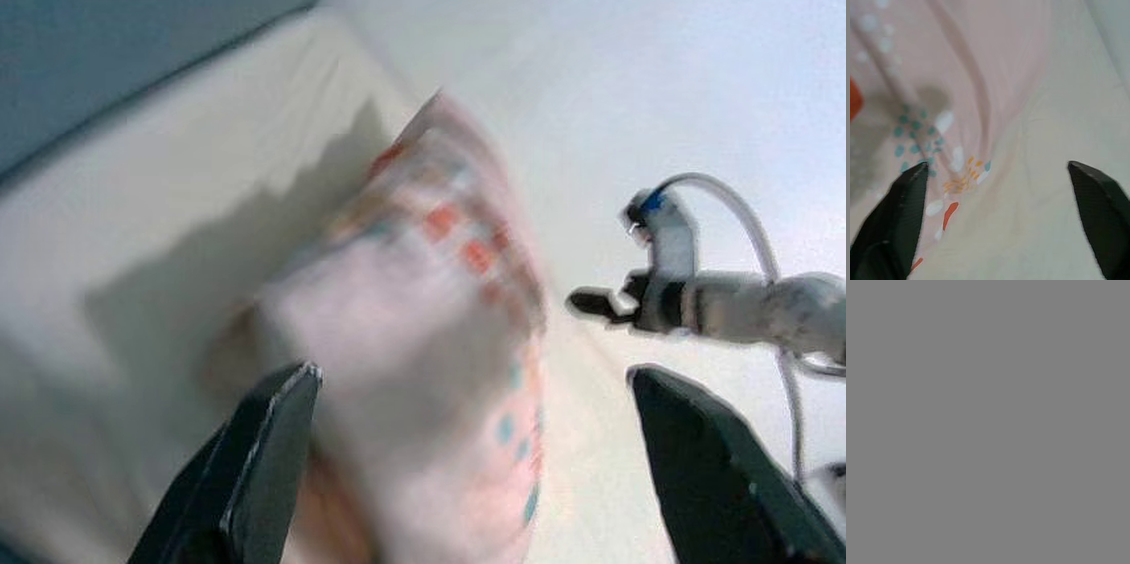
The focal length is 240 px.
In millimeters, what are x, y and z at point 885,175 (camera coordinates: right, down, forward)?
(-77, 26, 170)

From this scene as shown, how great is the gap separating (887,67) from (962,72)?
0.071m

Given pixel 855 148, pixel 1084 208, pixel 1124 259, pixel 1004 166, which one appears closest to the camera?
pixel 1124 259

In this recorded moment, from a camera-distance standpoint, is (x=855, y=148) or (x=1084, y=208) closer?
(x=1084, y=208)

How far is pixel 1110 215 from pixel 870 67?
157 mm

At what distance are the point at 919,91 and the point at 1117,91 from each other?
0.872 meters

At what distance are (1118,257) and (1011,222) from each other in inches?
11.75

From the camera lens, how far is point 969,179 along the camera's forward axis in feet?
0.807

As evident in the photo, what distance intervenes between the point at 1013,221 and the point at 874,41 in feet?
1.013

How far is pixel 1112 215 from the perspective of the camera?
3.13 inches

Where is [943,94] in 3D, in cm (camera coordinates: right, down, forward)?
(-3.8, -3.8, 19.3)

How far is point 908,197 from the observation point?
83 mm

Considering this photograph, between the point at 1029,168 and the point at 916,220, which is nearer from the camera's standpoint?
the point at 916,220

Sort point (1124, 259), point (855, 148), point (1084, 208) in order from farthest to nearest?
point (855, 148)
point (1084, 208)
point (1124, 259)

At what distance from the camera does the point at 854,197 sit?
0.153m

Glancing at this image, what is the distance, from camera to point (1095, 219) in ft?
0.294

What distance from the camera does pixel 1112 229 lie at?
0.080 meters

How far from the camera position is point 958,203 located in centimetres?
24.6

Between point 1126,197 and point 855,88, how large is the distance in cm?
15.7

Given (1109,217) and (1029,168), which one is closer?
(1109,217)

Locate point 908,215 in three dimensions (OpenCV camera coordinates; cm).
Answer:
(-2.9, 2.7, 8.2)

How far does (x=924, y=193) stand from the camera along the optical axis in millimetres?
105

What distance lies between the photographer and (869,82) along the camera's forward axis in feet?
0.502
